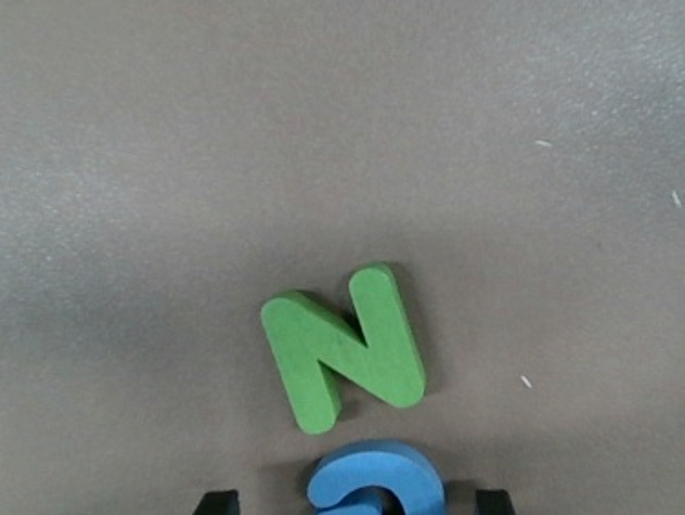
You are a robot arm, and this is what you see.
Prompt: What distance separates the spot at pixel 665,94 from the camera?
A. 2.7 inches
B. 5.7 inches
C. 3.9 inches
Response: B

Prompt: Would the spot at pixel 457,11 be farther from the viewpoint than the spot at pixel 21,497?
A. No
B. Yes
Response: A

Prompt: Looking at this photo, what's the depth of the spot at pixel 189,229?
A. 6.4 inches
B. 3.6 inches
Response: A

